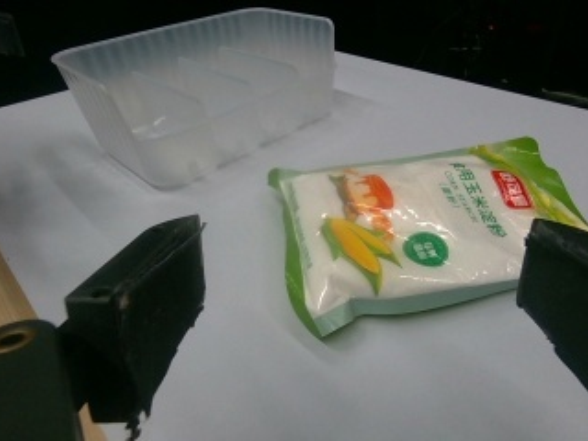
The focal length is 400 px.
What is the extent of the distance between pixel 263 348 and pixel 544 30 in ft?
7.017

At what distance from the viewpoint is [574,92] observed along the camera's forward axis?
1.813 m

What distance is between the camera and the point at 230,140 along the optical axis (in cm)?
35.3

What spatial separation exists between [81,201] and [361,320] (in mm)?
251

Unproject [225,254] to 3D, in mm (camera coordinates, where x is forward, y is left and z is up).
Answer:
(274, 46, -23)

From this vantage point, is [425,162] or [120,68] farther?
[120,68]

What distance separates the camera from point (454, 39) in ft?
5.324

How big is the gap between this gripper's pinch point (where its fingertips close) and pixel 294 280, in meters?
0.113

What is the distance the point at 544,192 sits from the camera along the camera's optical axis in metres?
0.259

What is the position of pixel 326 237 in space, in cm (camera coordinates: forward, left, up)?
(23.2, -1.9, -1.0)

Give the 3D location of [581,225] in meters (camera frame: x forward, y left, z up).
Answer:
(0.230, -0.175, -0.003)

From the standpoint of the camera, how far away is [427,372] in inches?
7.62

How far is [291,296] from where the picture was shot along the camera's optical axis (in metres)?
0.218

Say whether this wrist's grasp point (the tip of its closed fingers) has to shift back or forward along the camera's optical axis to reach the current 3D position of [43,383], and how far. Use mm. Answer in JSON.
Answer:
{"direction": "back", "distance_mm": 59}

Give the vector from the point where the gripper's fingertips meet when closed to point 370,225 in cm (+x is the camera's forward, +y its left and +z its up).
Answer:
(12.7, -3.0, 0.6)

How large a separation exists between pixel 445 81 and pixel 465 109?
0.087m

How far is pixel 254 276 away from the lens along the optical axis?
255mm

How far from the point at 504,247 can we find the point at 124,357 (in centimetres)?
22.3

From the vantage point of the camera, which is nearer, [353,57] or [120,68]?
[120,68]

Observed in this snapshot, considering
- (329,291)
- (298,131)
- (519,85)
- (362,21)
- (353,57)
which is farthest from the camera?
(519,85)

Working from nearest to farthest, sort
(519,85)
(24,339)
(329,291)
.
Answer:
1. (24,339)
2. (329,291)
3. (519,85)

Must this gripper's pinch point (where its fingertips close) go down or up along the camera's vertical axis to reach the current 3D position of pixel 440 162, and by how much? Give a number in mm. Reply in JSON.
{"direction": "up", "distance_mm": 51}

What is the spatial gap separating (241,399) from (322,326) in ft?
0.170

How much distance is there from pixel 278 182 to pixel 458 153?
0.144 metres

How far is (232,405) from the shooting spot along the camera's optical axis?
0.190m

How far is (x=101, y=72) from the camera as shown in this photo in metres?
0.385

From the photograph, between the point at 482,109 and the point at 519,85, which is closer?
the point at 482,109
